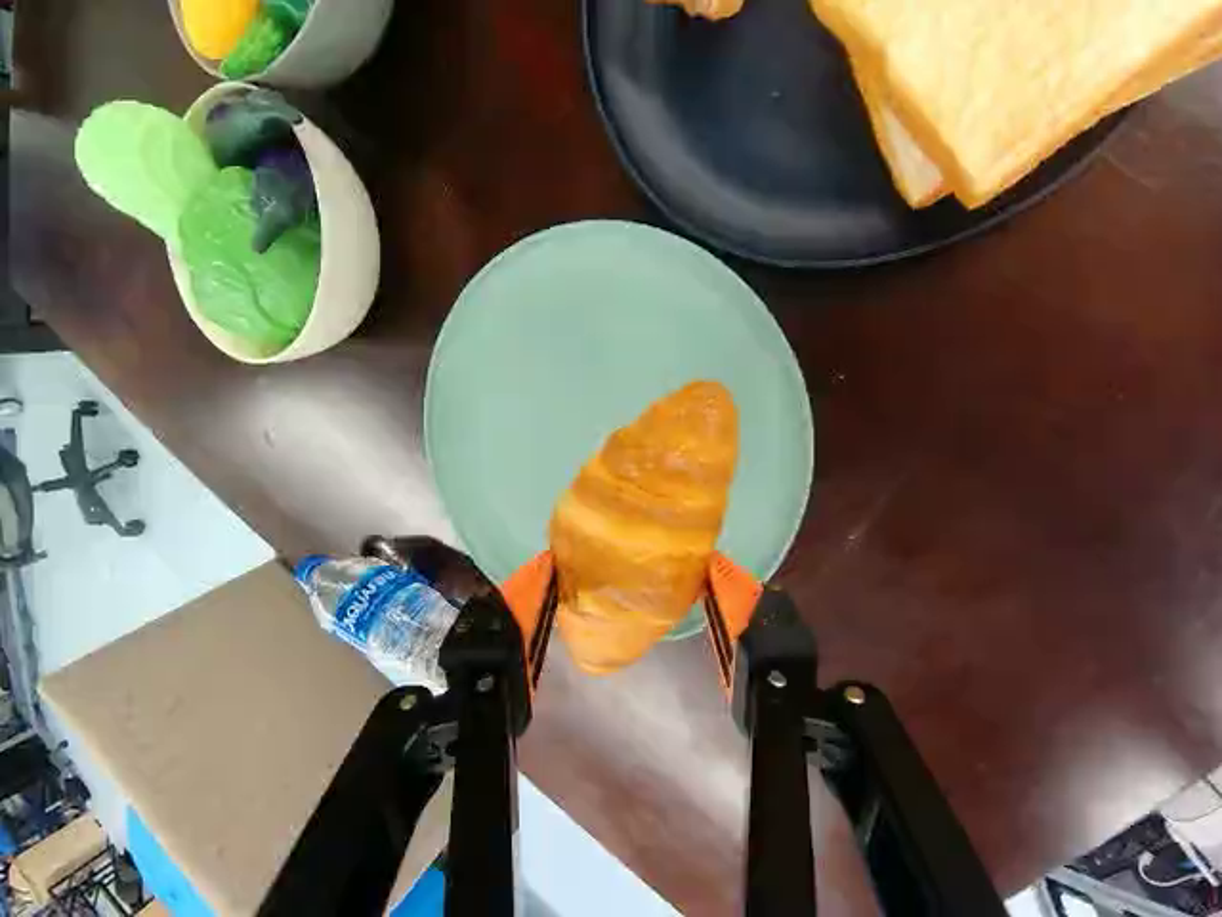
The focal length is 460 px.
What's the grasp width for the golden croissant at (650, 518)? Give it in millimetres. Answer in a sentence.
The golden croissant at (650, 518) is roughly 60 millimetres across.
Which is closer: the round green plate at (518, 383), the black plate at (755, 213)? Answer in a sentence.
Weighing the round green plate at (518, 383) against the black plate at (755, 213) for camera distance, the nearer is the black plate.
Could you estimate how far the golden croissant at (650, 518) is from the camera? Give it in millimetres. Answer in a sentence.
The camera sees the golden croissant at (650, 518) at a depth of 160 millimetres.
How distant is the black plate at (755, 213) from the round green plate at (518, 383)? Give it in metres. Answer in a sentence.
The distance from the round green plate at (518, 383) to the black plate at (755, 213) is 0.169 metres.
